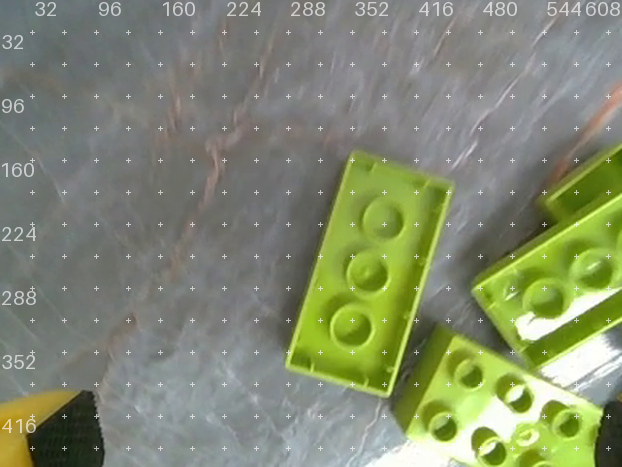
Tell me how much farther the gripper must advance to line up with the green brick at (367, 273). 8.5 cm
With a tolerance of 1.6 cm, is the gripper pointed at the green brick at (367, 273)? no
